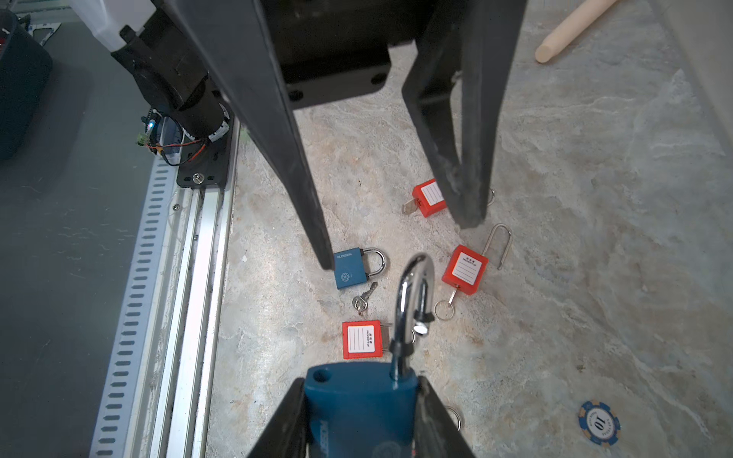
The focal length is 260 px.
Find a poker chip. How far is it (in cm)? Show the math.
Position in the image: (598, 422)
Endpoints: (584, 433), (613, 413)
Span in pixels = √((613 − 584)² + (433 − 413)²) = 35 px
True span ≈ 3.9 cm
Distance = focal length × true span ÷ span in pixels = 260 × 3.9 ÷ 35 = 29.0 cm
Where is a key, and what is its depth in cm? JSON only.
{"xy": [363, 299], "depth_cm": 32.9}
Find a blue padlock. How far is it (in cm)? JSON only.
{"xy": [361, 405], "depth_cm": 7.6}
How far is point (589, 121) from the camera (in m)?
0.387
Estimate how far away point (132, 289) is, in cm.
34.5
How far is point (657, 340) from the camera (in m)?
0.301
